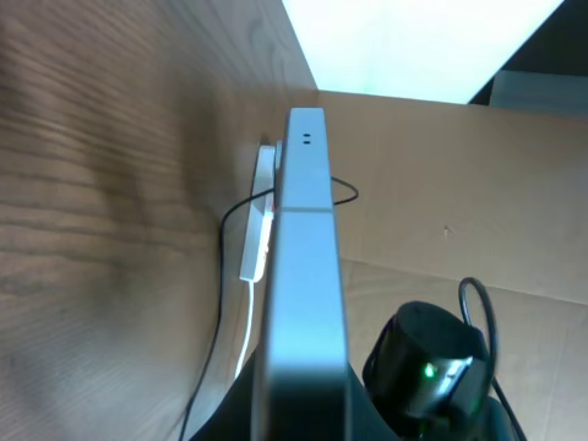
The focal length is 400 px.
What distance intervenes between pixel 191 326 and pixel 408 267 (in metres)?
0.640

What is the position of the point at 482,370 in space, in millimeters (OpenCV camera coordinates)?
(125, 100, 262)

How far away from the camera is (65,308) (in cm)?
24.4

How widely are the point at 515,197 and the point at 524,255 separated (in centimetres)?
13.2

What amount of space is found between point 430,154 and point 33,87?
34.67 inches

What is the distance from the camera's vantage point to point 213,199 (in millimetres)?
451

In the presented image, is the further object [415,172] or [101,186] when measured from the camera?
[415,172]

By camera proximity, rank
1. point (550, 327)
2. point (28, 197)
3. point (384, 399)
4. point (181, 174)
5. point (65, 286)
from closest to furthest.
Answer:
point (28, 197) < point (65, 286) < point (384, 399) < point (181, 174) < point (550, 327)

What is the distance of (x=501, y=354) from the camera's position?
35.91 inches

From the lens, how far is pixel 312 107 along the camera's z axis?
0.962 m

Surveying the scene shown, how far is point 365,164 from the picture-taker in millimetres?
982

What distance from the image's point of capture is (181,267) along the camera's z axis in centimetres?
40.0

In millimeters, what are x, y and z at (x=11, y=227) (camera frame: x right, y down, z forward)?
(-140, 3, 196)

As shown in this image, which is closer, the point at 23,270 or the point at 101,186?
the point at 23,270

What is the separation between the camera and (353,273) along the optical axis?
3.248ft

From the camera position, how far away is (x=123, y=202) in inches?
11.16

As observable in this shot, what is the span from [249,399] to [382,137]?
96.2 centimetres

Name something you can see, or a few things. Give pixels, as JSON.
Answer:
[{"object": "phone", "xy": [304, 233]}]
